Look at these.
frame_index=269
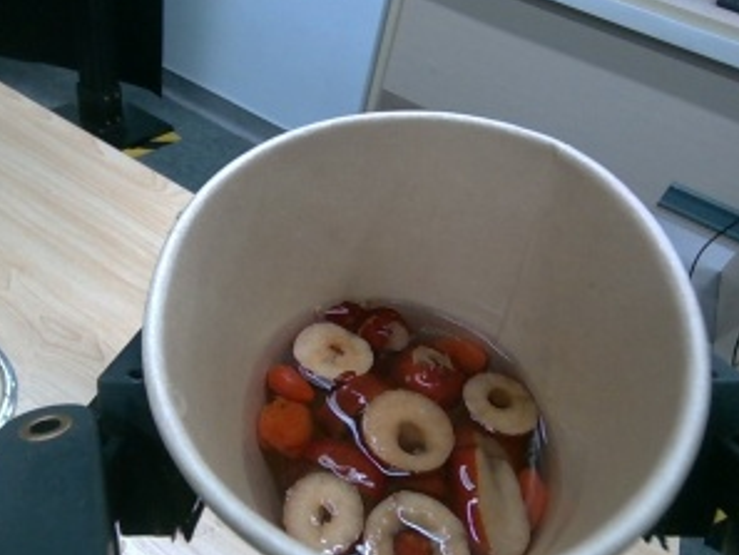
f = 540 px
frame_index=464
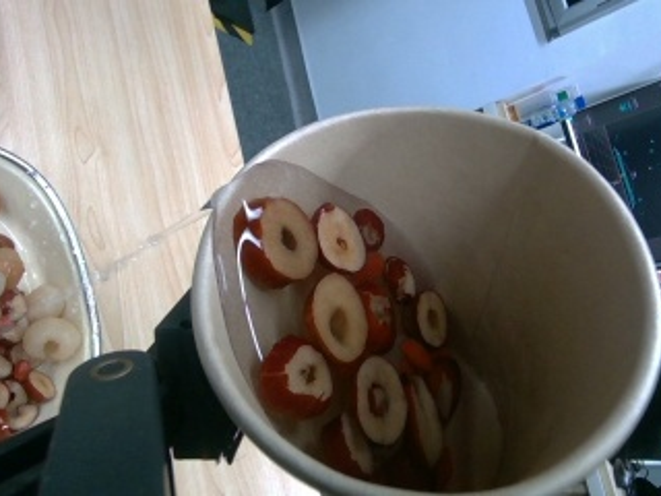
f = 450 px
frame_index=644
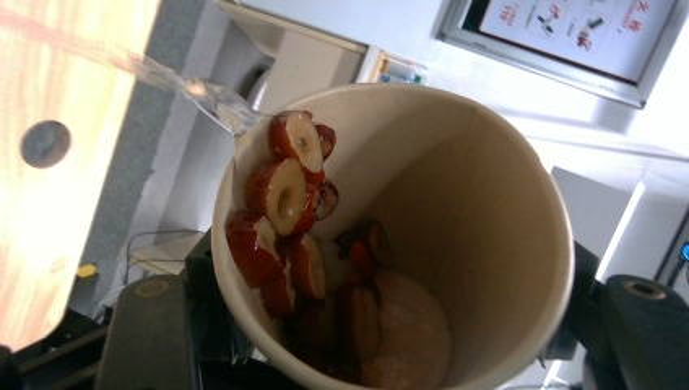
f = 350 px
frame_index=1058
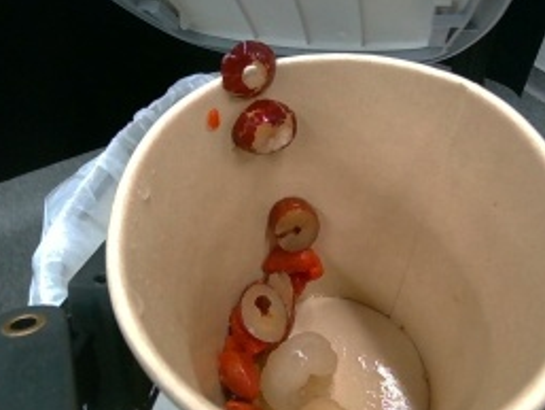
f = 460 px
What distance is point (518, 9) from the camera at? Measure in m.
about 1.265m
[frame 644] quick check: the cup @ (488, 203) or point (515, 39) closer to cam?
the cup @ (488, 203)
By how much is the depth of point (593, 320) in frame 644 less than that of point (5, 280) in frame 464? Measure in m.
0.139m
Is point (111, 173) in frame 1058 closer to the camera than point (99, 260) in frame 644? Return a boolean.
true
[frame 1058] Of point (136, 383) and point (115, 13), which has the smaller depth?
point (136, 383)
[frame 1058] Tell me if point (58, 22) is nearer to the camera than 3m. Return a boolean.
true
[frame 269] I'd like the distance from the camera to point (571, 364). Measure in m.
about 0.096m
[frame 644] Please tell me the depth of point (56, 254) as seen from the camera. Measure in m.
about 0.403m
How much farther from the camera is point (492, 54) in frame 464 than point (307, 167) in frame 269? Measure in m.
1.231m
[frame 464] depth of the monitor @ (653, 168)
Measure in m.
about 1.428m
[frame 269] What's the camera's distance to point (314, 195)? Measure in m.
about 0.097m
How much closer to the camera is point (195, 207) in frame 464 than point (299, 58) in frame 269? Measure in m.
1.086m
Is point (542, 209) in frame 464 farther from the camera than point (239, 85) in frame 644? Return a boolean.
false
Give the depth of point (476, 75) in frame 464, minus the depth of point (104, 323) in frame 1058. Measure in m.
1.284m
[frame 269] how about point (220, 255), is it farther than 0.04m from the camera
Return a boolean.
true
